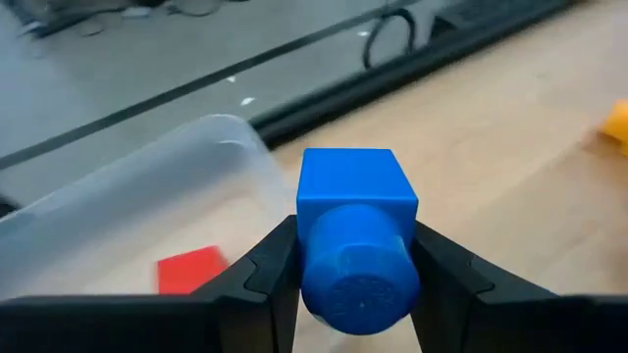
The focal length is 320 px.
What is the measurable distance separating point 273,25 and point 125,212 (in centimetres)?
181.1

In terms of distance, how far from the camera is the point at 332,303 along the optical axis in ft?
0.233

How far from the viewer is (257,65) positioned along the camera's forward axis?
1610 mm

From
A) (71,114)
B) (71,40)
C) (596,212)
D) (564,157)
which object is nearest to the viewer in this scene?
(596,212)

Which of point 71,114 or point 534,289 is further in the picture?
point 71,114

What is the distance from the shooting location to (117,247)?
0.639 ft

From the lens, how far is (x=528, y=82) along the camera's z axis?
0.263 m

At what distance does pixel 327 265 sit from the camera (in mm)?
70

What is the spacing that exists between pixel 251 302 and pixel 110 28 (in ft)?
7.545

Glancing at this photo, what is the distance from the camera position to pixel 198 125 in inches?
6.47

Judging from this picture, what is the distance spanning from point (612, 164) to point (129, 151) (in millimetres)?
1527

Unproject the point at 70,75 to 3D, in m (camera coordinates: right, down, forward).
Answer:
(-1.272, -0.536, 1.623)

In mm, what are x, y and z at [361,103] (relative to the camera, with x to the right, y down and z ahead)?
(35, -60, 250)

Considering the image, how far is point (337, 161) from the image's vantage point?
0.344 ft

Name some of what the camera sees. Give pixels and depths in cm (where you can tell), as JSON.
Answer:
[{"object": "clear tray", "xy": [147, 186]}, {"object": "small blue cube", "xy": [357, 230], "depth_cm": 7.5}]

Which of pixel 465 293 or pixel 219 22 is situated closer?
pixel 465 293

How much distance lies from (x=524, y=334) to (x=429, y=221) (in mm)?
161

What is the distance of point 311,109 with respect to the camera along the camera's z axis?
230 mm
